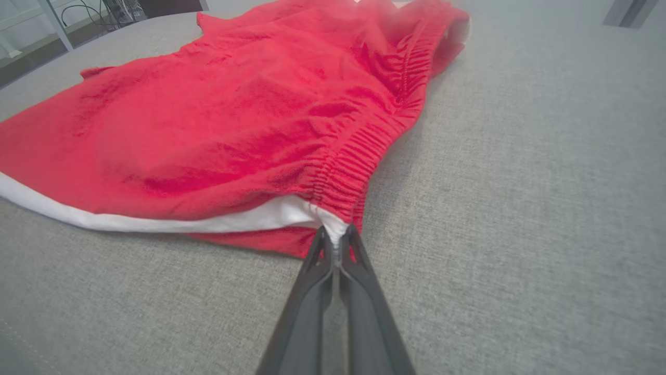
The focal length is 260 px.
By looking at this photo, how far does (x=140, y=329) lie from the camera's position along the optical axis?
0.348 feet

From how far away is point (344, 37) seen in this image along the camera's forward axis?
0.200 m

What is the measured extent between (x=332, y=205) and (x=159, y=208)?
0.091 m

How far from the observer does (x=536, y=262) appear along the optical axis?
9.4 centimetres

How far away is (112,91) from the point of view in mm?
199

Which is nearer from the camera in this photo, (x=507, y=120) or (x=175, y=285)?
(x=175, y=285)

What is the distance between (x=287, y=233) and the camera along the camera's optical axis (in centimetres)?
11.2

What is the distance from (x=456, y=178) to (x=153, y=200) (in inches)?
6.09

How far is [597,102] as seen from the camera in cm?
14.0

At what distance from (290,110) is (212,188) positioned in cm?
6.3

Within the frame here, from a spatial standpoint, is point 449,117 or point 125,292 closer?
point 125,292

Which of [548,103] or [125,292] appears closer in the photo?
[125,292]

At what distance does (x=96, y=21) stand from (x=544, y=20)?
1850mm

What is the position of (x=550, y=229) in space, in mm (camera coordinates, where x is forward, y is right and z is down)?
(100, 88, 18)

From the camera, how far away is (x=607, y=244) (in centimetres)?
9.4

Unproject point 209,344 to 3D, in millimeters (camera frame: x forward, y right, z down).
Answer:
(98, -48, 61)

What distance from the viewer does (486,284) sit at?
3.63 inches
